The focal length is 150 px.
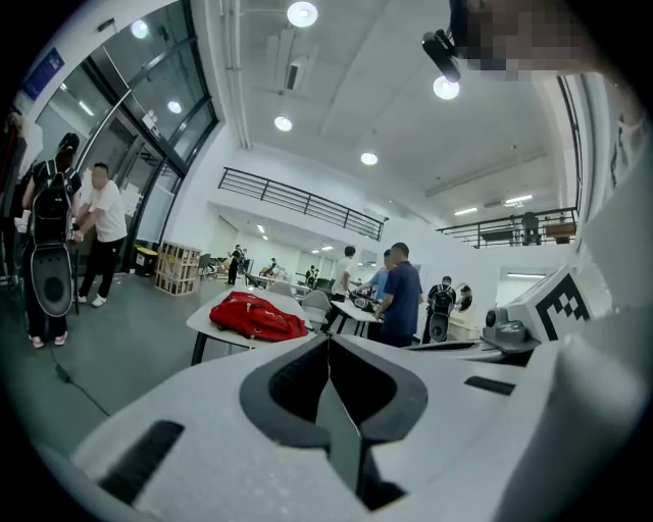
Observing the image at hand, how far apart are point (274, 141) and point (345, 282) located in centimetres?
489.8

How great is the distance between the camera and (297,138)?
12.894 ft

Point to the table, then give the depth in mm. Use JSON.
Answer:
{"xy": [207, 325], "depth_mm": 540}

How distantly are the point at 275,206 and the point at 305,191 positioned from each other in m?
1.076

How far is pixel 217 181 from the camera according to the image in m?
3.862

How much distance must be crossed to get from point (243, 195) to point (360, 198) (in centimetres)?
396.4

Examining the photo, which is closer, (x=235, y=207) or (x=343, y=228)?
(x=235, y=207)

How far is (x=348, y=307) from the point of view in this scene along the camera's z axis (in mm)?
1883

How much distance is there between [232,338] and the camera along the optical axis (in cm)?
53.3

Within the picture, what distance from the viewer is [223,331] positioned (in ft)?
1.822

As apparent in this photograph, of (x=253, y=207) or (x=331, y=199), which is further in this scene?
(x=331, y=199)

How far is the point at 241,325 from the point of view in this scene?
23.67 inches

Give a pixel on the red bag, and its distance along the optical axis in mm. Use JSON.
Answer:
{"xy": [258, 316], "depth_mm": 672}

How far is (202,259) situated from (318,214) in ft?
11.670

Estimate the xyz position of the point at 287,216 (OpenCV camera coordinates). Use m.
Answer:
(-1.207, -1.350, 4.568)

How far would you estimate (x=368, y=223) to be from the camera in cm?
537.8

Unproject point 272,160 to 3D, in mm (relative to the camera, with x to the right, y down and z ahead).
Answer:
(-1779, -3328, 4457)

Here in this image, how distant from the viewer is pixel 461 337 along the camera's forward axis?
205.5 cm

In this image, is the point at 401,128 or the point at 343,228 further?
the point at 343,228
